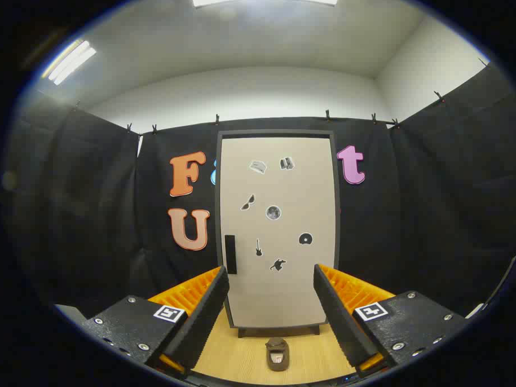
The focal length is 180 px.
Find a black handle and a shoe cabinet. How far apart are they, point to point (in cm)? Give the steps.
Black handle: at (230, 254), depth ≈ 48.4 cm
Shoe cabinet: at (277, 229), depth ≈ 51.0 cm
Offset across the image ≈ 15.5 cm
Depth offset = 51.0 - 48.4 = 2.6 cm
Distance = √(offset across the image² + depth offset²) = √(15.5² + 2.6²) = 15.7 cm
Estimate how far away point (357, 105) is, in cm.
175.3
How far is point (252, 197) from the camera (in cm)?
52.0
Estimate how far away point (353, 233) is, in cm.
110.5
